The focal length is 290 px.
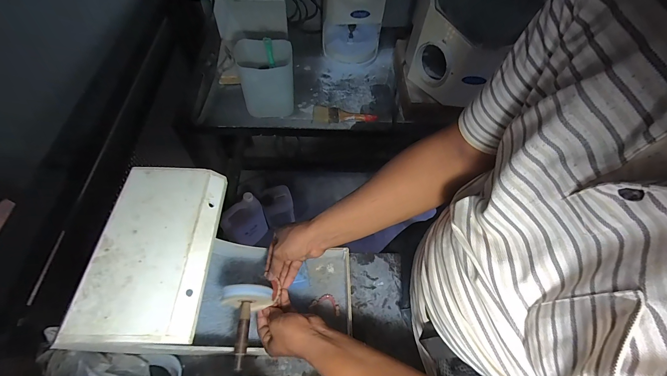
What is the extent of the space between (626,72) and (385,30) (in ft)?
3.709

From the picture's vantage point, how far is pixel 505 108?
1.029 feet

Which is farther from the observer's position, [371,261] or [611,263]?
[371,261]

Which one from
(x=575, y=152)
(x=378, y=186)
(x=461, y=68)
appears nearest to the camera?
(x=575, y=152)

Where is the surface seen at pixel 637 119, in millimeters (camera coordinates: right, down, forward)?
(192, -43, 182)

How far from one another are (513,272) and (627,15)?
0.676 ft

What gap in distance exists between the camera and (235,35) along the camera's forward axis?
1.049 m

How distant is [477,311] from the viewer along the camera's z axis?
307 millimetres

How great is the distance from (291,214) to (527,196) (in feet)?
3.863

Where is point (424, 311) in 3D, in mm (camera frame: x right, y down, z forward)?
(129, 175, 407)

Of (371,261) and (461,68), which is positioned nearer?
(371,261)

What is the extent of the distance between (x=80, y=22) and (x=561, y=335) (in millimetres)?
1241

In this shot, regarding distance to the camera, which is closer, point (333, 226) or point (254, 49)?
point (333, 226)

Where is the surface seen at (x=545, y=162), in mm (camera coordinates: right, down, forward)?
(174, -21, 237)

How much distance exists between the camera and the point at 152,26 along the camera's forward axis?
94.9 centimetres

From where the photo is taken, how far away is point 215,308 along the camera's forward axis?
559mm

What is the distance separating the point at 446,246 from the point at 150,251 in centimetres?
33.1

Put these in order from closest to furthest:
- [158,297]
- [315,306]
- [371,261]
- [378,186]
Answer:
[158,297], [378,186], [315,306], [371,261]

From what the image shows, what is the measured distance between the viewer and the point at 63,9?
79.7 centimetres

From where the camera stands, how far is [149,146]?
74.7 cm

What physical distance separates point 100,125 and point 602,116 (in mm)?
822

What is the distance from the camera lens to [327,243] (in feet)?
1.538

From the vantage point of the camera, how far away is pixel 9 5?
2.411ft
